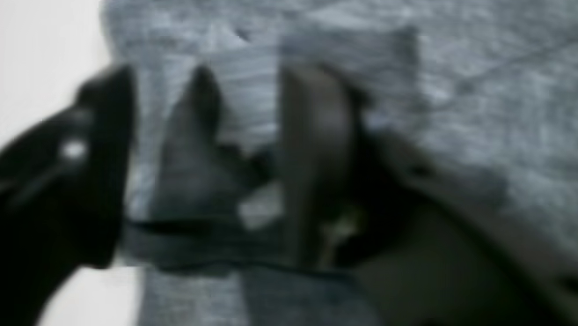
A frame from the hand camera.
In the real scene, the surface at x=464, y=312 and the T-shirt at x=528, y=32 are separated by 11 cm, point to point.
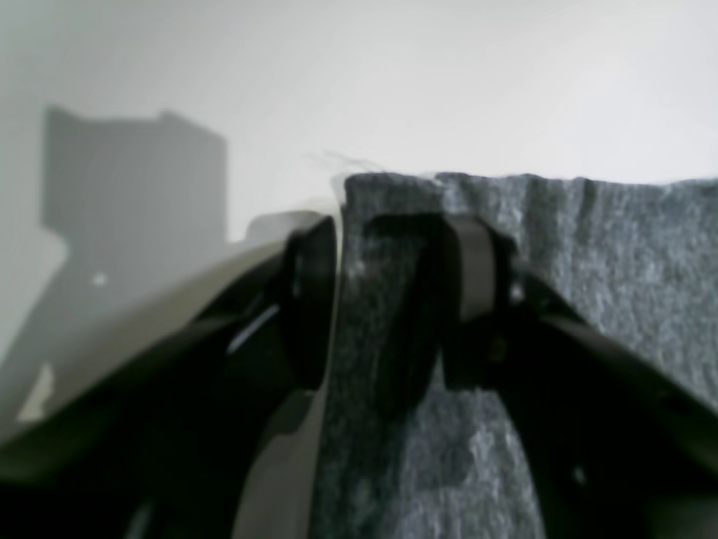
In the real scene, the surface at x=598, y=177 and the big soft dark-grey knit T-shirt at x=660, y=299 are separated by 4 cm, point to point.
